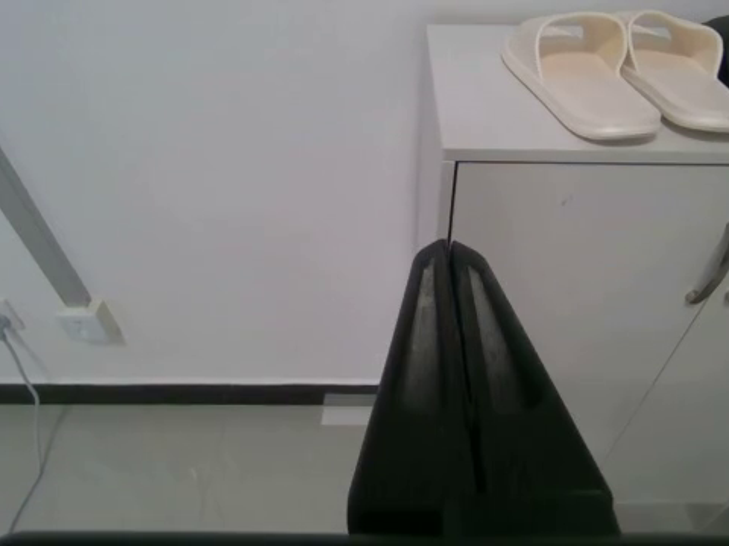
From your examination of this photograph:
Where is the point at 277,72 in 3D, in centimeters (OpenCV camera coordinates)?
(-9.5, -22.1, 55.5)

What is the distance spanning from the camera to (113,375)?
93.0 centimetres

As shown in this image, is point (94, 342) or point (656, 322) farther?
point (94, 342)

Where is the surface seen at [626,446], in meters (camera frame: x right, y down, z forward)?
(0.318, 0.212, 0.575)

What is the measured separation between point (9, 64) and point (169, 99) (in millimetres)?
161

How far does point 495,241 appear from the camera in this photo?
0.355 m

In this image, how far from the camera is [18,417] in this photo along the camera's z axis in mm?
968

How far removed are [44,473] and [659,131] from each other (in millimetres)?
1049

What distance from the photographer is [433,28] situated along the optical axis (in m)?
0.496

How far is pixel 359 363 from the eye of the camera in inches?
35.08

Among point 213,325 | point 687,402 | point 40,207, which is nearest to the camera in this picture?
point 687,402

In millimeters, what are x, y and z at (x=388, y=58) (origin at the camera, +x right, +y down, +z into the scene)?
(25, -234, 540)

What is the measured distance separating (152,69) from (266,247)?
0.852 ft

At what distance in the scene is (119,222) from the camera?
27.35 inches

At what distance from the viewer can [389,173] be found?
62.7 cm

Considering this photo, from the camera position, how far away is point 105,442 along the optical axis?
931 mm

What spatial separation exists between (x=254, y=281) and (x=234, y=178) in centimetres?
17.7

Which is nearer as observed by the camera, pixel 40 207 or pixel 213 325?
pixel 40 207

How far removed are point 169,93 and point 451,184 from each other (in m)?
0.399

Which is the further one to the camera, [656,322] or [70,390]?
[70,390]

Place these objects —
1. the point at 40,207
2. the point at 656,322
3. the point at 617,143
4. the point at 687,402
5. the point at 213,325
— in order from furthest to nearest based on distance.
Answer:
the point at 213,325, the point at 40,207, the point at 687,402, the point at 656,322, the point at 617,143

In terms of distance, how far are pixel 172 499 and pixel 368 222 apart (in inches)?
23.20

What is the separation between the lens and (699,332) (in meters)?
0.431
